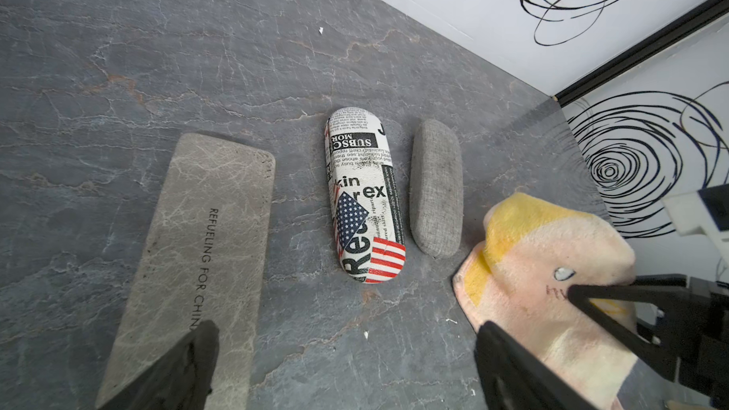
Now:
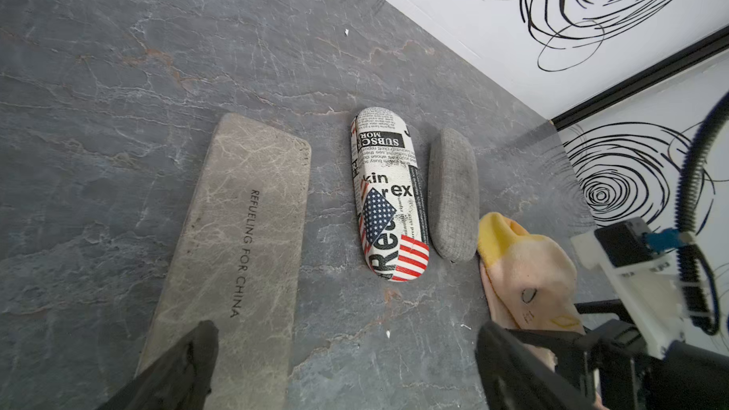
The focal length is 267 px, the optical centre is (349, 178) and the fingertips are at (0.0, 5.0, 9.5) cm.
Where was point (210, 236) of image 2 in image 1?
[167, 259]
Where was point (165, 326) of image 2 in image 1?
[122, 350]
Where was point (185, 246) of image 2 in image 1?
[141, 271]
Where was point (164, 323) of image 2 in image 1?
[120, 347]
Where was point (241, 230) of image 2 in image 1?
[199, 250]
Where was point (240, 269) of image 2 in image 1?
[199, 288]
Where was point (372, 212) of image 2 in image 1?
[343, 216]
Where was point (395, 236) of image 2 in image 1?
[367, 239]
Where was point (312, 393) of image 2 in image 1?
[285, 398]
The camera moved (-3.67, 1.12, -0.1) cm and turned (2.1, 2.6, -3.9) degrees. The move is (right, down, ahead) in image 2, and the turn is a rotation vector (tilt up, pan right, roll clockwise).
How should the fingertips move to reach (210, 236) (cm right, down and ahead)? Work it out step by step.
Match in image 1: (167, 259)
Lens distortion: small
Corrected for the turn = (167, 259) rotated by (-2.1, -2.6, 3.9) degrees = (141, 259)
Disparity in x = 141 - 210 = -69 px
Pixels from centre = 141 - 349 = -208 px
Depth = (focal length * move right - pixels from centre * move ahead) / disparity = (267 * (-3.67) - (-208) * (-0.1)) / (-69) = (-979.89 - 20.8) / (-69) = -1000.69 / (-69) = 14.5 cm
Right of the camera ~ -7.5 cm
Down from the camera ~ 3.0 cm
Offset = (right, down, depth) - fingertips = (-7.5, 3.0, 14.5) - (0.0, 5.0, 9.5) = (-7.5, -2.0, 5.0) cm
Between the fingers? no
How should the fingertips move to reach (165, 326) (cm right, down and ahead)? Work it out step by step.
Match in image 1: (122, 350)
Lens distortion: small
Corrected for the turn = (122, 350) rotated by (-2.1, -2.6, 3.9) degrees = (82, 354)
Disparity in x = 82 - 165 = -83 px
Pixels from centre = 82 - 349 = -267 px
Depth = (focal length * move right - pixels from centre * move ahead) / disparity = (267 * (-3.67) - (-267) * (-0.1)) / (-83) = (-979.89 - 26.7) / (-83) = -1006.59 / (-83) = 12.1 cm
Right of the camera ~ -8.3 cm
Down from the camera ~ 6.2 cm
Offset = (right, down, depth) - fingertips = (-8.3, 6.2, 12.1) - (0.0, 5.0, 9.5) = (-8.3, 1.2, 2.6) cm
Between the fingers? no
